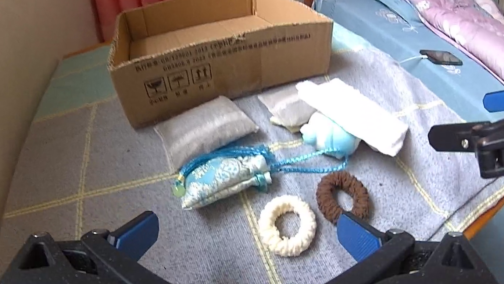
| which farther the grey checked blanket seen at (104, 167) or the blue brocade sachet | grey checked blanket |
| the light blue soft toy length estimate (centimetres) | 4.9 |
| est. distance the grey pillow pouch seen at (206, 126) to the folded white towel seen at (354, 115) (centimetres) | 13.5 |
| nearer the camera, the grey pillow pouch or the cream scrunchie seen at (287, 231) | cream scrunchie |
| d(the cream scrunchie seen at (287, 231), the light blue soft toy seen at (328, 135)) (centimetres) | 8.6 |
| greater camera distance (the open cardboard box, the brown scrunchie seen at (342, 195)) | open cardboard box |
